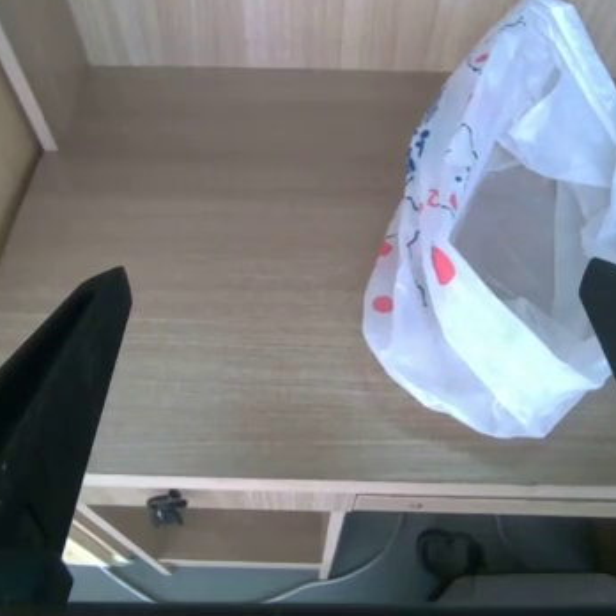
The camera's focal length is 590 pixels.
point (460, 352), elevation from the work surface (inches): 2.2
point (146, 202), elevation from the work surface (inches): 0.0
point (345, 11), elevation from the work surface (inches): 2.7
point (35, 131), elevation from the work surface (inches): 0.7
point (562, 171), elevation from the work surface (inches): 1.5
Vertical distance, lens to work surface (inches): 15.8
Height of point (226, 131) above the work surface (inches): 0.0
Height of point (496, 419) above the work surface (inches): 1.4
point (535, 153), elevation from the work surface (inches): 1.6
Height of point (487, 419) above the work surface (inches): 1.3
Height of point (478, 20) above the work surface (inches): 2.6
